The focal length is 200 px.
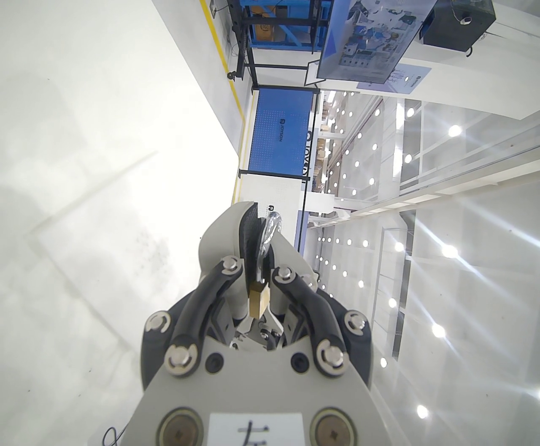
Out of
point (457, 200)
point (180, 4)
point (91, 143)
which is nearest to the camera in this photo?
point (91, 143)

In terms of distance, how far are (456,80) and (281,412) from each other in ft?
12.319

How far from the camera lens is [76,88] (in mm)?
174

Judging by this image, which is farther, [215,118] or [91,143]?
[215,118]

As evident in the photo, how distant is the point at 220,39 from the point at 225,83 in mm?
385

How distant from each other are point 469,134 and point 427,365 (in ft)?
13.432

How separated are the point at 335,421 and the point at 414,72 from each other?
352.7 cm

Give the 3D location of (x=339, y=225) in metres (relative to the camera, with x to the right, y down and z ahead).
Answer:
(2.470, 0.084, 6.414)

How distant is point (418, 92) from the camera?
266.4 centimetres

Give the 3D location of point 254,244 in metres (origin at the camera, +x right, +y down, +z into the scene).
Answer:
(-0.005, 0.012, 0.115)

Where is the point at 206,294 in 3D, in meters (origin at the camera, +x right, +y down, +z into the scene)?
(-0.022, 0.028, 0.079)

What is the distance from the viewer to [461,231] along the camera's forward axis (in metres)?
3.244

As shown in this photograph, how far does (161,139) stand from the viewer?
0.310 meters

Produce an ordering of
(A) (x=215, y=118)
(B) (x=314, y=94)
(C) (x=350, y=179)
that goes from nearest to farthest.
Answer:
(A) (x=215, y=118) < (B) (x=314, y=94) < (C) (x=350, y=179)

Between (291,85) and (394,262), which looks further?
(394,262)

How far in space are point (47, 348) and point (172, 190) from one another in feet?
0.868

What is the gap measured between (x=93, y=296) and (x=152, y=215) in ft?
0.443

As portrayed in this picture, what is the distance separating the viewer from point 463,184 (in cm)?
307.2

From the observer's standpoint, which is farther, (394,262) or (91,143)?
(394,262)

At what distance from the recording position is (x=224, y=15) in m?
1.792

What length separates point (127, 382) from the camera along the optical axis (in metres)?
0.315

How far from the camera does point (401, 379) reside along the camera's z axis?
3864 mm

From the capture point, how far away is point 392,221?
4575 mm
